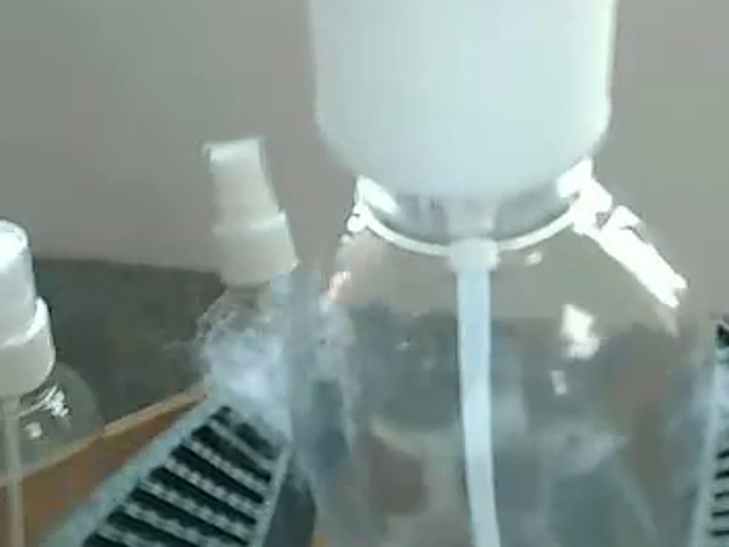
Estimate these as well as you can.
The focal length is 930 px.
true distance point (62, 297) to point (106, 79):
0.105 metres
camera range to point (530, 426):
0.099 metres
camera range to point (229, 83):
0.412 metres
